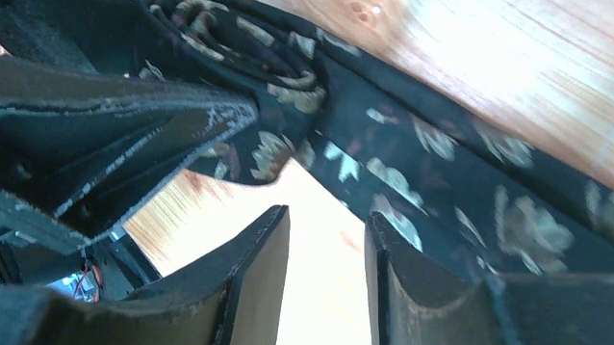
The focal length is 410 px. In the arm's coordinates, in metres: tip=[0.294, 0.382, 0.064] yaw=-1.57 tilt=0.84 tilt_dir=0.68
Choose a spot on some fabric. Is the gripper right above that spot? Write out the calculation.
Fabric: pixel (491, 206)
Where the gripper would land: (380, 187)
Error right in the image ≈ 0.048 m
Error up in the image ≈ 0.001 m
Image right, in the arm's axes = (cos(yaw), sin(yaw)) = (cos(-1.57), sin(-1.57)) = (0.001, -1.000)
Image up, in the arm's axes = (-sin(yaw), cos(yaw)) = (1.000, 0.001)
Move = error right × image right + error up × image up = 0.048 × (0.001, -1.000) + 0.001 × (1.000, 0.001) = (0.001, -0.048) m
New position = tip + move = (0.294, 0.382) + (0.001, -0.048) = (0.295, 0.334) m
Distance to move = √(0.001² + (-0.048)²) = 0.048 m
Lined up (within 0.02 m)? 0.048 ≥ 0.02, so no
